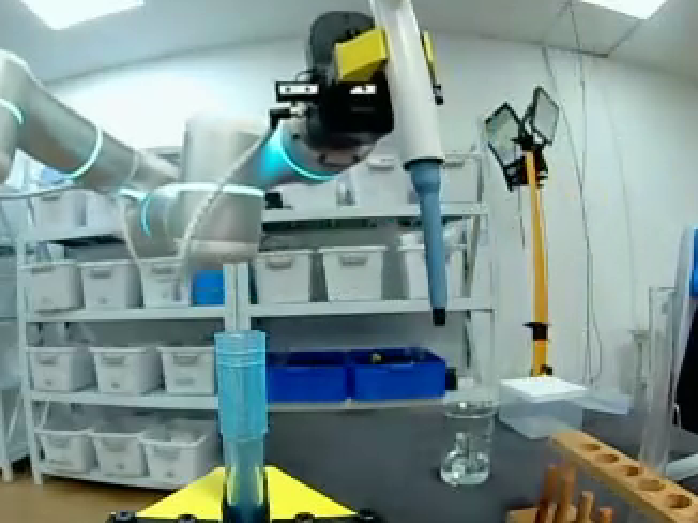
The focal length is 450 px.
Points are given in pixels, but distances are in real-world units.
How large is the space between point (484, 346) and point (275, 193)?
4.552 ft

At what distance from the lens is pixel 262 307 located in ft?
6.422

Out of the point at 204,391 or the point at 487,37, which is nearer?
the point at 204,391

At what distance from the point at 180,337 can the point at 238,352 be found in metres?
2.441

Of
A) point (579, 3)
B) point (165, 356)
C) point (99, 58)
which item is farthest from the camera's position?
point (99, 58)

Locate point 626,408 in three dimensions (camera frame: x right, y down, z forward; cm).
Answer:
(46.4, 21.4, 60.6)

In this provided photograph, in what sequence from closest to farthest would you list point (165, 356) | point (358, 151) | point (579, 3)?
point (358, 151) → point (165, 356) → point (579, 3)

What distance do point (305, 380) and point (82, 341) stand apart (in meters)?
1.459

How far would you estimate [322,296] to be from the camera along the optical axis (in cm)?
208.5

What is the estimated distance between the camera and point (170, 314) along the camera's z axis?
194.8 cm

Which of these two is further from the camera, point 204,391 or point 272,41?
point 272,41

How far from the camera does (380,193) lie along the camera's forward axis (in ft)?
6.764

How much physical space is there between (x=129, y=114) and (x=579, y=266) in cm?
295.3

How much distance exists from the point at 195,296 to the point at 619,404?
1806 millimetres

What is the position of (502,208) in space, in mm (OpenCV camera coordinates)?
(902, -314, 2532)

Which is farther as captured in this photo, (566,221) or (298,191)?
(566,221)

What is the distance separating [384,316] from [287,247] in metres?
0.646

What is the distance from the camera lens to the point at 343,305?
1962 mm

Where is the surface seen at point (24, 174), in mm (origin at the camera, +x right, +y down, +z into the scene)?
(-1708, -525, 1957)

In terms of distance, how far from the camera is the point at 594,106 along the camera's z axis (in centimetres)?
268.9

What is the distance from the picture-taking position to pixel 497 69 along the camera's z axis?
2671 millimetres

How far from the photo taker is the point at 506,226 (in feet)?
8.294

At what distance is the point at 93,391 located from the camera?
1916 millimetres
